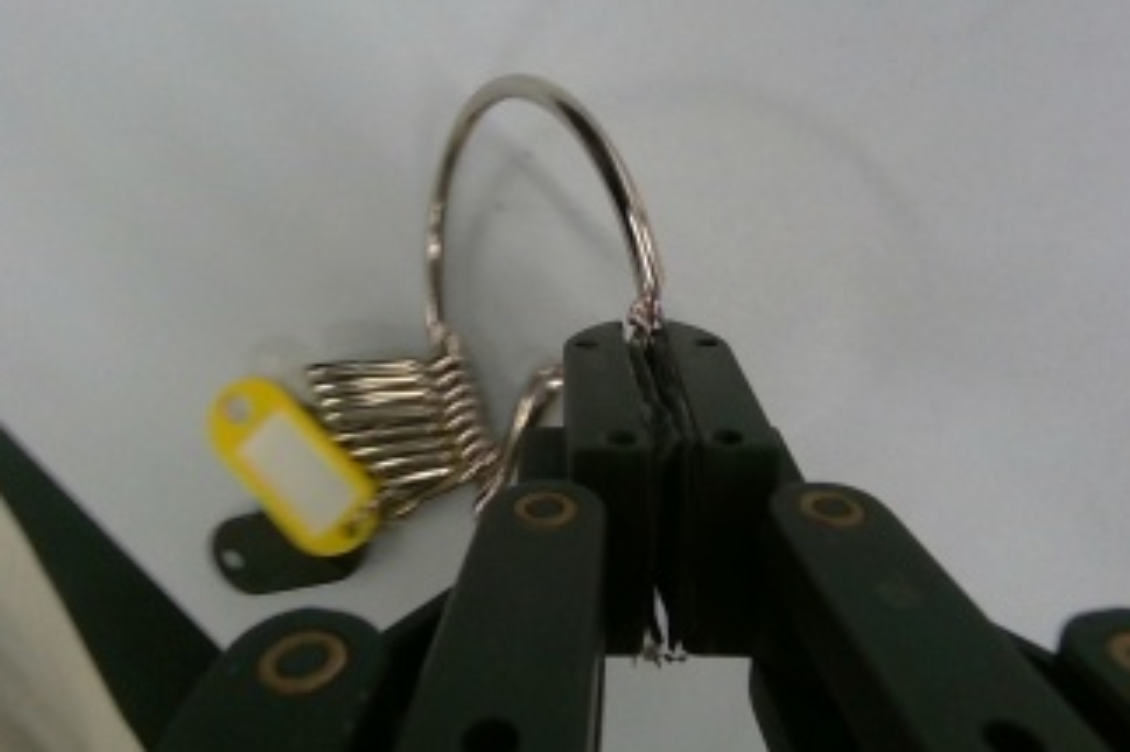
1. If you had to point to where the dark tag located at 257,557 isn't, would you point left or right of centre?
right
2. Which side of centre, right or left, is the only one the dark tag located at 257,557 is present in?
left
